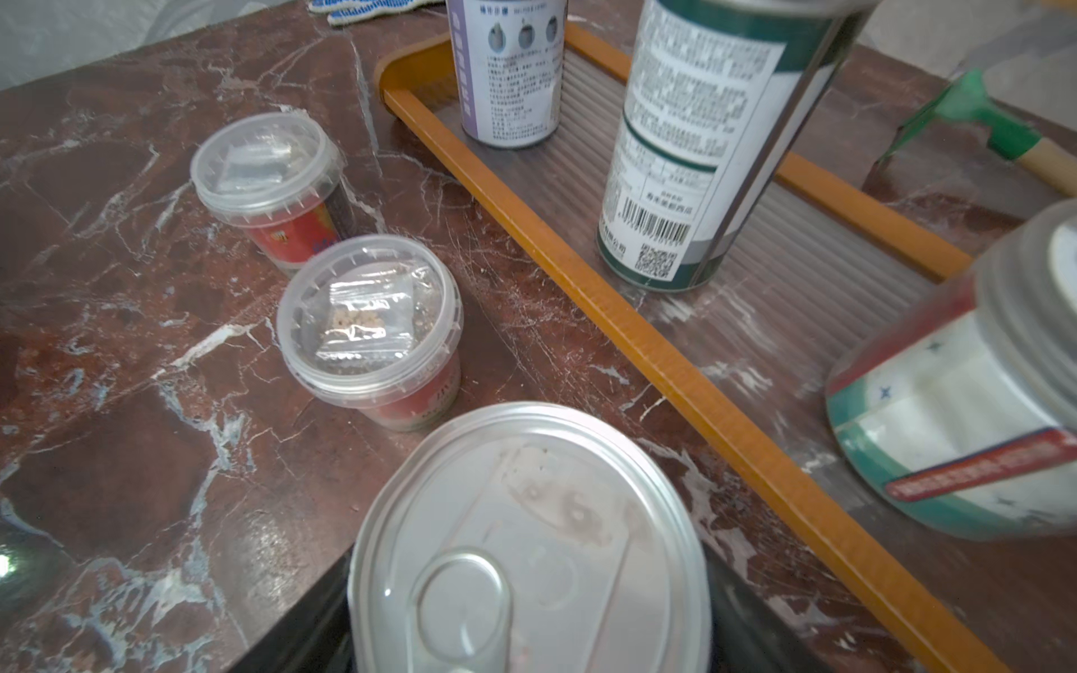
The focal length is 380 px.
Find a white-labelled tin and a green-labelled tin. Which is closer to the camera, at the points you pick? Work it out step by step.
White-labelled tin: pixel (506, 33), depth ≈ 21.4 cm
Green-labelled tin: pixel (735, 64), depth ≈ 12.0 cm
Compare the depths: 12.0 < 21.4
Closer to the camera: green-labelled tin
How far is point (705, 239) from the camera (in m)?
0.178
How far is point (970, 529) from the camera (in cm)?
14.1
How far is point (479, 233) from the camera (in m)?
0.256
